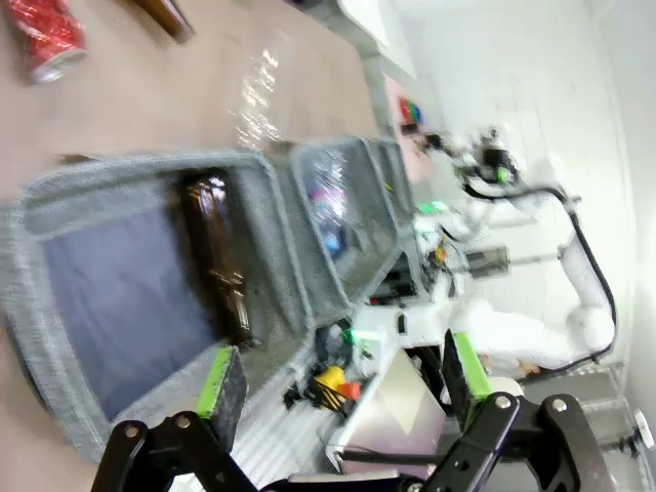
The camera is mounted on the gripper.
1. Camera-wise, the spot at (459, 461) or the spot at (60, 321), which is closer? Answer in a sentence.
Of the spot at (459, 461) and the spot at (60, 321), the camera is closer to the spot at (459, 461).
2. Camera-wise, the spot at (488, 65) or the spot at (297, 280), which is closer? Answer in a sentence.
Of the spot at (488, 65) and the spot at (297, 280), the camera is closer to the spot at (297, 280).
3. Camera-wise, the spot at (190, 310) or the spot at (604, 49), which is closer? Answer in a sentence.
Of the spot at (190, 310) and the spot at (604, 49), the camera is closer to the spot at (190, 310).
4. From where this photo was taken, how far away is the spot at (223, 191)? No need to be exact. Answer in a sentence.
The depth of the spot at (223, 191) is 37 cm.
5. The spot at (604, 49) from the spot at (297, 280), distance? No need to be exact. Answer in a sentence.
Between the spot at (604, 49) and the spot at (297, 280), the distance is 335 cm.
